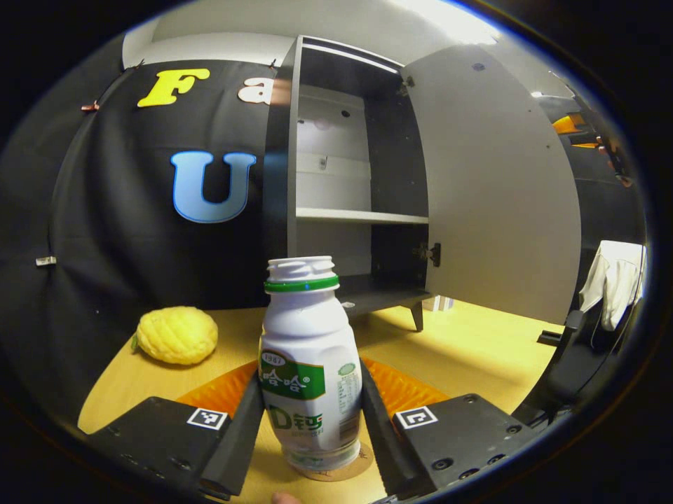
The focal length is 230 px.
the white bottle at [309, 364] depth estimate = 9.1cm
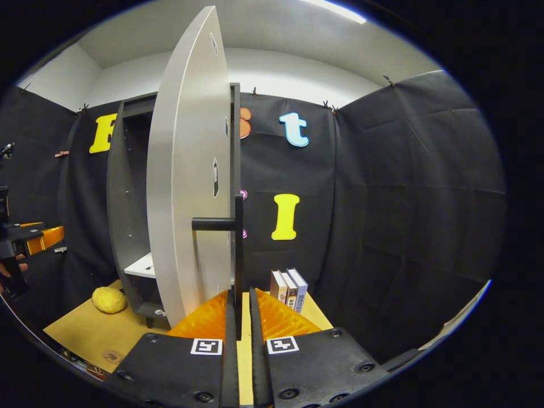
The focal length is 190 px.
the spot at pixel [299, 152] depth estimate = 112.2cm
